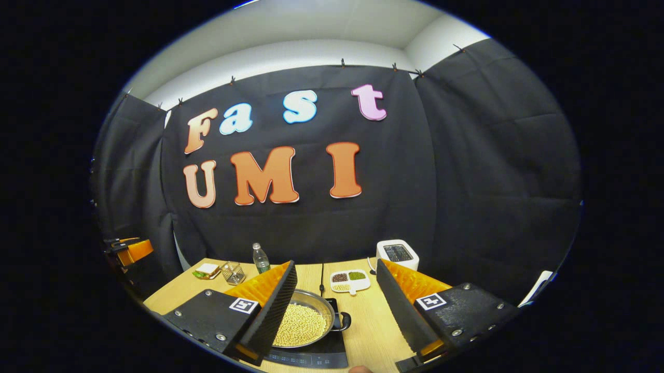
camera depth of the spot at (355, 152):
85.5 cm.
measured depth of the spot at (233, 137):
80.6 cm.
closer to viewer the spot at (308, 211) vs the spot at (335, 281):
The spot at (335, 281).
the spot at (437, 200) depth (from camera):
87.0 cm.
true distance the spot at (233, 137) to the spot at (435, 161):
122.2 cm.
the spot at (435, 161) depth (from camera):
87.4 cm.
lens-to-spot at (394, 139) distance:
86.4 cm.
